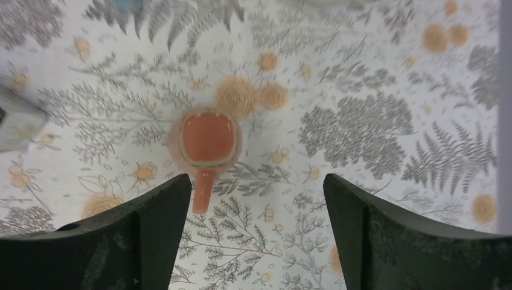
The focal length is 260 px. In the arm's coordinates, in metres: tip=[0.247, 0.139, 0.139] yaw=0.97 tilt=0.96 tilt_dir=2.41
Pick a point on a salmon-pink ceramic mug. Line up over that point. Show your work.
Salmon-pink ceramic mug: pixel (205, 137)
Spot straight below the gripper: (234, 174)
Gap right in the image ≈ -0.030 m
Gap up in the image ≈ 0.028 m
Image right, in the arm's axes = (cos(yaw), sin(yaw)) = (cos(0.97), sin(0.97)) = (0.565, 0.825)
Image up, in the arm's axes = (-sin(yaw), cos(yaw)) = (-0.825, 0.565)
Move = gap right × image right + gap up × image up = -0.030 × (0.565, 0.825) + 0.028 × (-0.825, 0.565) = (-0.040, -0.009) m
New position = tip + move = (0.247, 0.139) + (-0.040, -0.009) = (0.207, 0.130) m
Distance to move = √((-0.040)² + (-0.009)²) = 0.041 m
Lined up already (within 0.02 m)? 0.041 ≥ 0.02, so no
